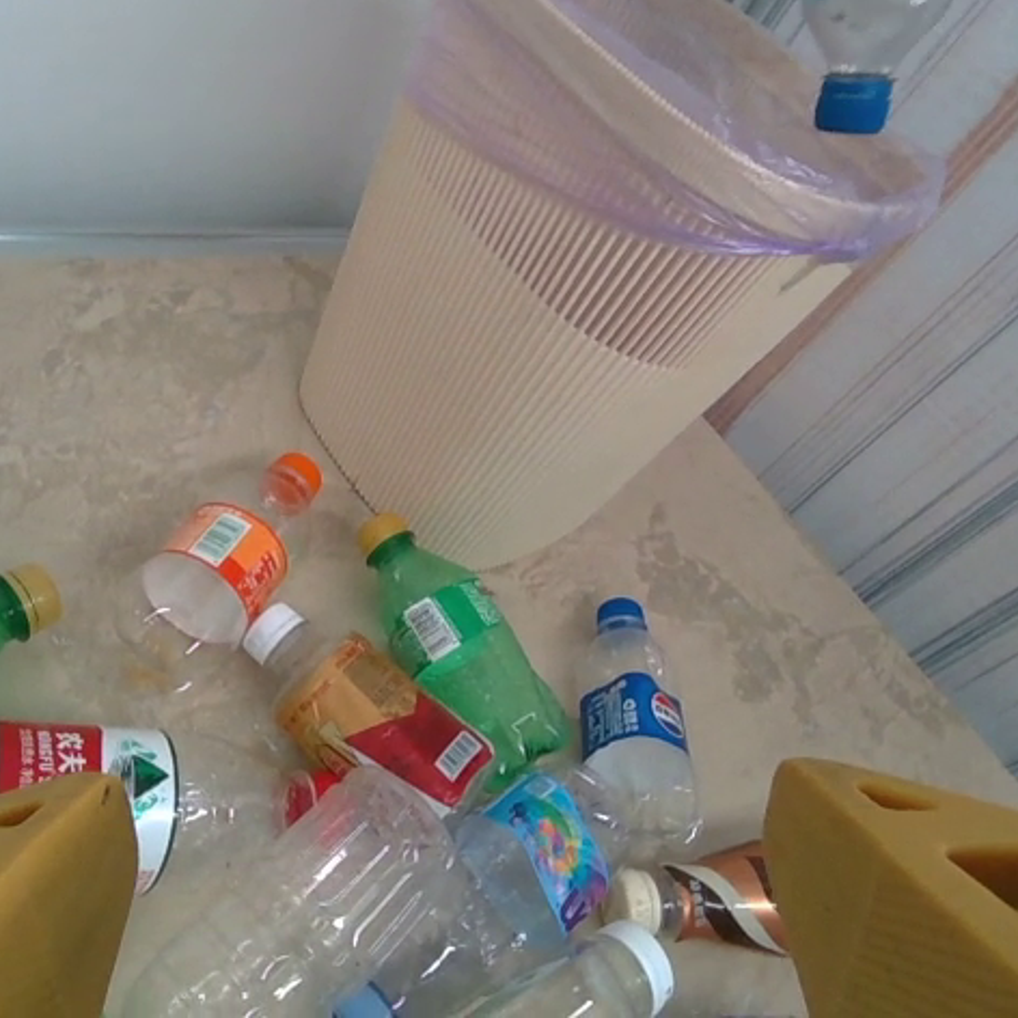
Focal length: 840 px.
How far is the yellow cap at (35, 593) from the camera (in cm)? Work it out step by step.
Physical size ≈ 2.8 cm
Edge pixels: (21, 566), (51, 623)
Apparent size = √((51 − 21)² + (623 − 566)²) = 64 px
Depth = focal length × physical size ÷ apparent size = 840 × 2.8 ÷ 64 = 36.8 cm
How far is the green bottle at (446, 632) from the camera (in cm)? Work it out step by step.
Physical size ≈ 15.5 cm
Edge pixels: (370, 523), (535, 758)
Apparent size = √((535 − 370)² + (758 − 523)²) = 287 px
Depth = focal length × physical size ÷ apparent size = 840 × 15.5 ÷ 287 = 45.4 cm
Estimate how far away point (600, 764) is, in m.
0.46
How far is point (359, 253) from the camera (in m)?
0.49
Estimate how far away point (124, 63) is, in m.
0.59
